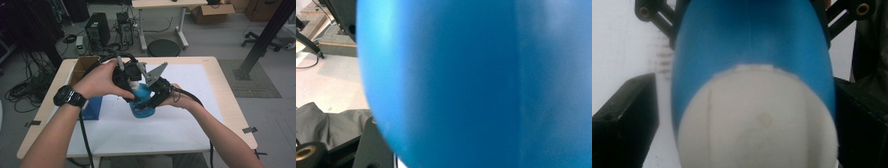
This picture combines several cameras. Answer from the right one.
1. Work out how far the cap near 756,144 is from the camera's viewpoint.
3.9 cm.
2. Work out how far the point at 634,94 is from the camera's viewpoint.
9.4 cm.
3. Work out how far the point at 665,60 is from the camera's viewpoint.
32.5 cm.
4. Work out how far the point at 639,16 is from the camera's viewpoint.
9.5 cm.
